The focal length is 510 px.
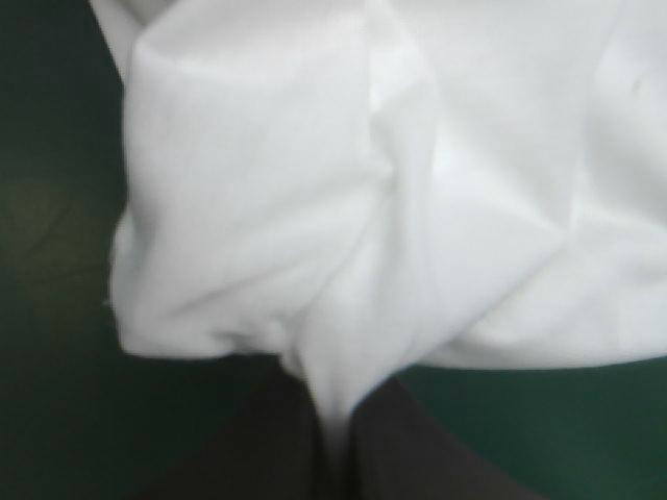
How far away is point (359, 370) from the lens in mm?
93

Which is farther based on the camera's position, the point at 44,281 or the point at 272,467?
the point at 44,281

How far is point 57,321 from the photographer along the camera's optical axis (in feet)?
0.503

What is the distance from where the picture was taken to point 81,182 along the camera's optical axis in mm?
143

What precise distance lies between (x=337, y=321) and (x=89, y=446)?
11.2 cm

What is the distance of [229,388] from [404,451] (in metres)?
0.104

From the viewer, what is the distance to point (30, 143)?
139 millimetres

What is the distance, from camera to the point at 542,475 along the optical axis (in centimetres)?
18.5

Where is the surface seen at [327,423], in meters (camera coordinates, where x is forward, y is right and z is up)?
(0.085, 0.000, -0.033)

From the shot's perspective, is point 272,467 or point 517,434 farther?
point 517,434

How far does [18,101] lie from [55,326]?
0.213 feet

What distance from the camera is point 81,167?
0.142 meters

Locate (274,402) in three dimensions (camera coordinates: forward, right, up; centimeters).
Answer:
(8.3, -0.9, -2.9)

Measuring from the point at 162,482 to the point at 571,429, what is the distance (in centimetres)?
16.4

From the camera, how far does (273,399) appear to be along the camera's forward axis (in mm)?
84

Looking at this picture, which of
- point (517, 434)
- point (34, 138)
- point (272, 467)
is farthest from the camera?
point (517, 434)

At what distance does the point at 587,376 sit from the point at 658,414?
0.034 metres

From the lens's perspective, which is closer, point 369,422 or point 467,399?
point 369,422

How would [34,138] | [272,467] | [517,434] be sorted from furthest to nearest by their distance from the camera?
[517,434], [34,138], [272,467]

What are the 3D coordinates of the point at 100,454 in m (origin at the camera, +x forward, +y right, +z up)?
(0.165, -0.072, -0.073)

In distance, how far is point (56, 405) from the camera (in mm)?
159

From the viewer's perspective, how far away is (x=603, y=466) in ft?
0.615

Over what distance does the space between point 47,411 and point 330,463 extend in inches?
4.54
